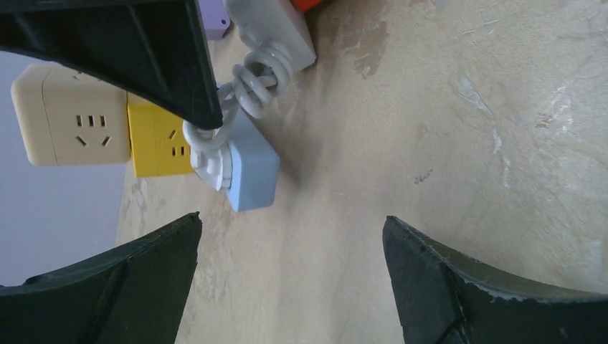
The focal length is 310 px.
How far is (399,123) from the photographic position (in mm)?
186

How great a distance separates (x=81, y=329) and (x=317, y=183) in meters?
0.169

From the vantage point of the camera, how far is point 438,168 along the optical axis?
0.546 ft

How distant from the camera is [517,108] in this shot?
14.4 centimetres

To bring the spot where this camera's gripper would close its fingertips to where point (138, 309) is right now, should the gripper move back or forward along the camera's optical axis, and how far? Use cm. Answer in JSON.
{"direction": "back", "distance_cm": 5.3}

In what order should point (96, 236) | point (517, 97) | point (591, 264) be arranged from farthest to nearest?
point (96, 236)
point (517, 97)
point (591, 264)

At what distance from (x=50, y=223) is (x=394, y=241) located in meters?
0.579

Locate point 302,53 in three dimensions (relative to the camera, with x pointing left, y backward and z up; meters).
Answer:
(0.004, -0.224, 0.088)

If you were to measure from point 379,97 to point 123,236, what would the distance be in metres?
0.513

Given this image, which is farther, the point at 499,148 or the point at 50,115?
the point at 50,115

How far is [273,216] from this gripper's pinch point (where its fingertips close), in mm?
111

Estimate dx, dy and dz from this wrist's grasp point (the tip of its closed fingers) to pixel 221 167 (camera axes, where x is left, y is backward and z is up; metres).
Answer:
(0.046, -0.044, 0.029)

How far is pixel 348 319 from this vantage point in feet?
0.637

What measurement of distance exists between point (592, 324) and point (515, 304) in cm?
1.3

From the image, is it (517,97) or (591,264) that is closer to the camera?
(591,264)

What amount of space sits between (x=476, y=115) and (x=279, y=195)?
6.12 inches

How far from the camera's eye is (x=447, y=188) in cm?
16.2

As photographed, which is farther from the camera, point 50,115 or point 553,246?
point 50,115

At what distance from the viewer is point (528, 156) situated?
13.9cm

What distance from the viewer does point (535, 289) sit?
0.071 meters

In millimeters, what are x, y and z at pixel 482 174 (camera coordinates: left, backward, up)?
(-86, -151, 0)

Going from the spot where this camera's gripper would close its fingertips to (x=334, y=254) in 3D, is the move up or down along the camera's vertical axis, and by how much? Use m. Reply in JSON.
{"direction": "down", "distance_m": 0.030}

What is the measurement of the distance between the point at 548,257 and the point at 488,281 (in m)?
0.076

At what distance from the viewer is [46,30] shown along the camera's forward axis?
0.401 feet

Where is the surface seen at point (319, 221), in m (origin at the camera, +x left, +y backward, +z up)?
(-0.008, -0.221, -0.033)

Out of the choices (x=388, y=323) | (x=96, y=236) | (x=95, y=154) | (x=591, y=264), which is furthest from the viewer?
(x=96, y=236)

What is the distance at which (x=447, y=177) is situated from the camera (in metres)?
0.162
